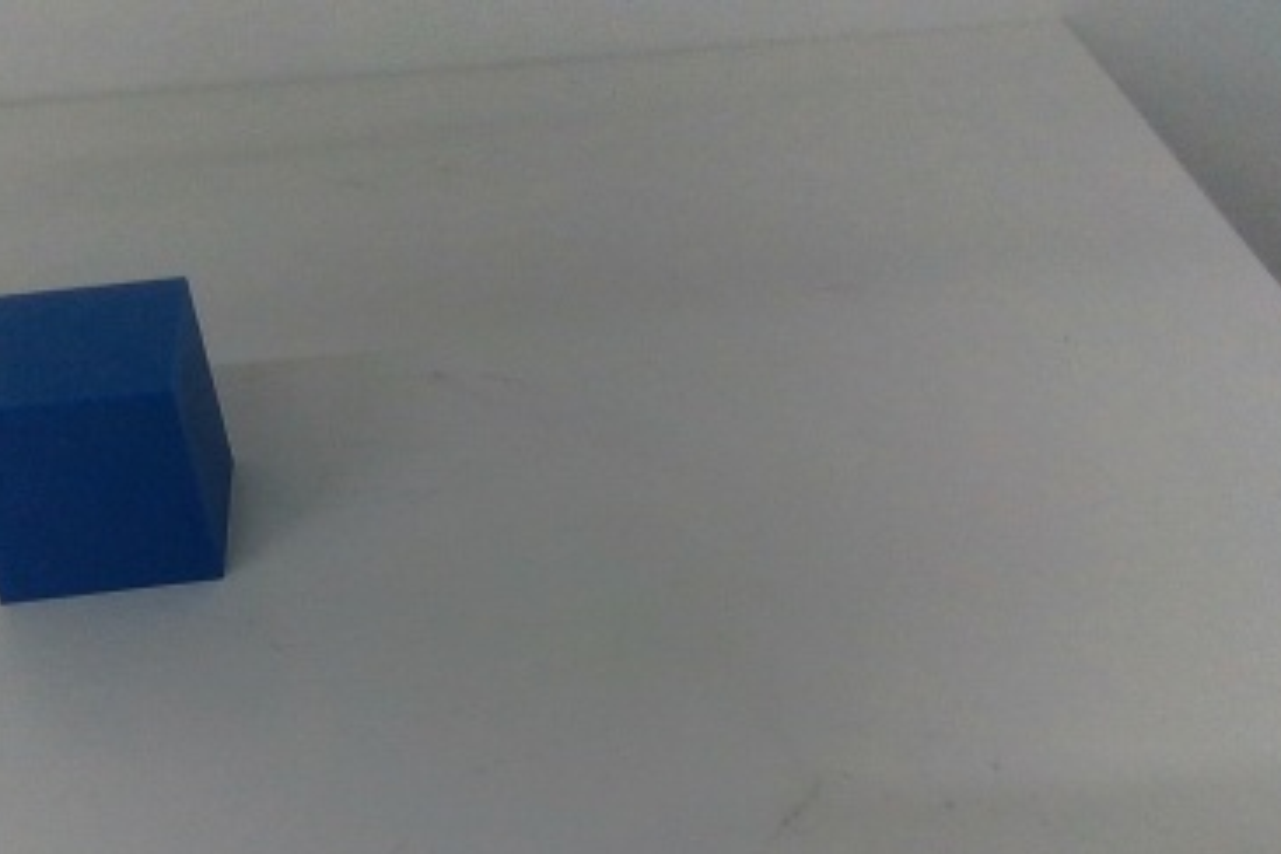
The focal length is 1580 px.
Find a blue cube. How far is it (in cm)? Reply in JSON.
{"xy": [71, 414], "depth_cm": 33.9}
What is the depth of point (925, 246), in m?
0.47
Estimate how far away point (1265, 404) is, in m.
0.40
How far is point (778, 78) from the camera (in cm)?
57.4
